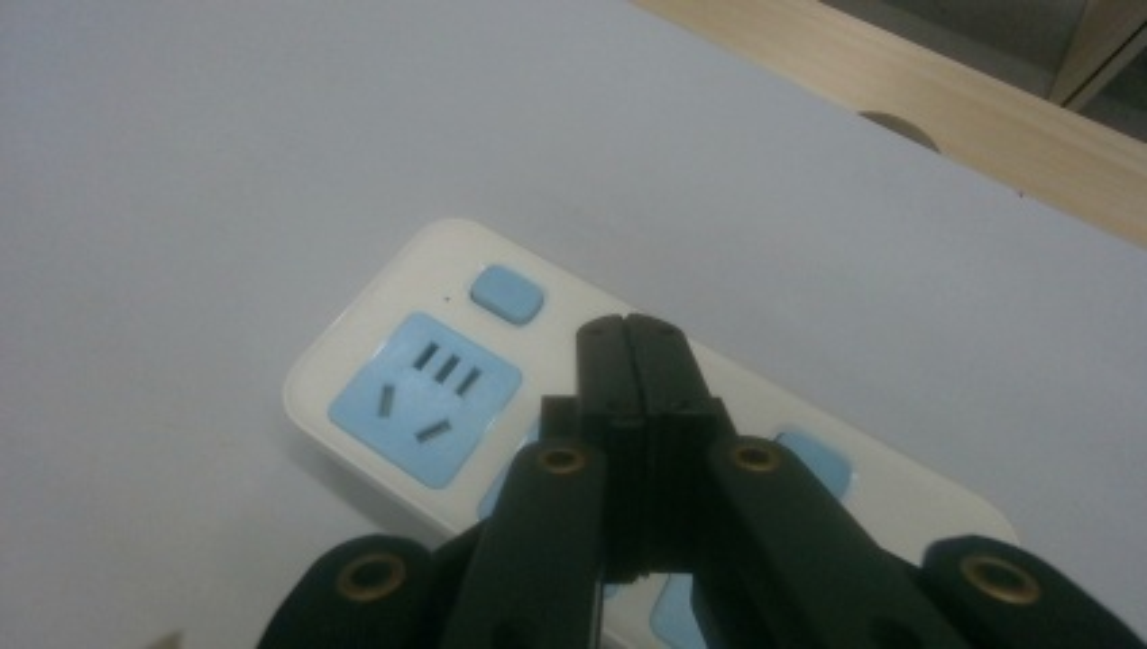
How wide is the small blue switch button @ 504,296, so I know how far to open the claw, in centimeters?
approximately 1.2 centimeters
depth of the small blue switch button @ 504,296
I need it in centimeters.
approximately 15.1 centimeters
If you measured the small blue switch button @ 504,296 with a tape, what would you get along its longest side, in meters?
approximately 0.019 meters
